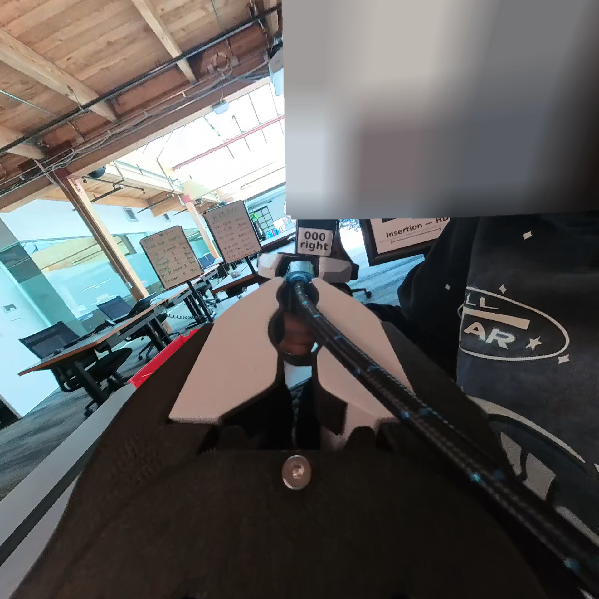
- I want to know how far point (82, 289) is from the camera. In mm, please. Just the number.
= 4914
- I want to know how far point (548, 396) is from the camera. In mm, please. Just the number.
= 164
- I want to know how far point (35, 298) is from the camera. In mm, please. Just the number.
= 4490
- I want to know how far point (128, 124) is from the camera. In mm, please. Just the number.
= 3504
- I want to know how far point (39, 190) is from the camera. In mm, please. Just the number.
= 3874
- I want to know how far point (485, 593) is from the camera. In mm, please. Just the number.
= 36
